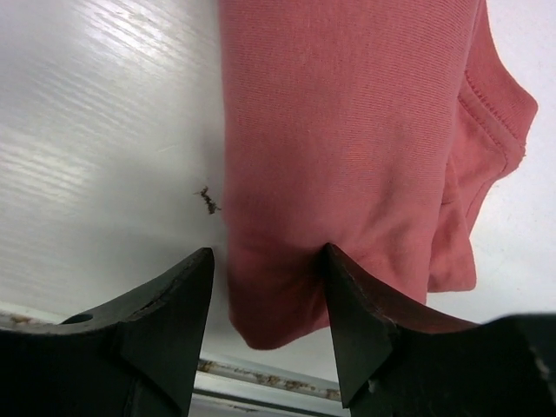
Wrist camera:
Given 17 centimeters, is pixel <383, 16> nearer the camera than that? Yes
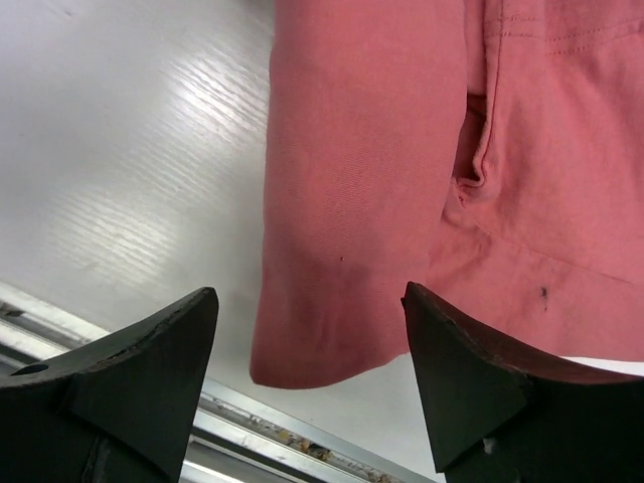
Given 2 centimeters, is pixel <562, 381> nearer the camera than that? No
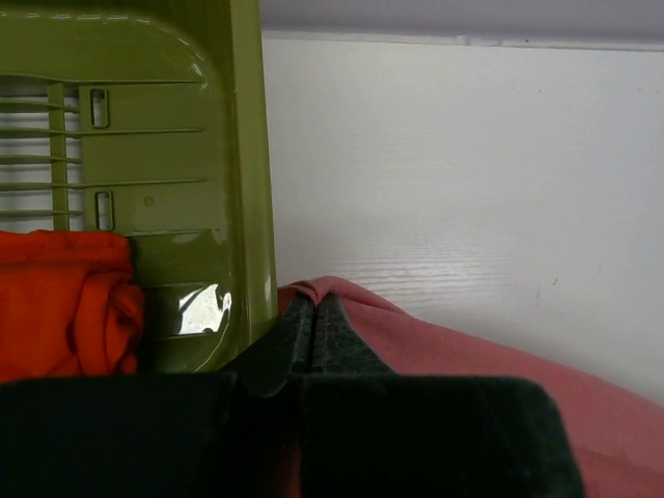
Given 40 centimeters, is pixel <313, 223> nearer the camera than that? Yes
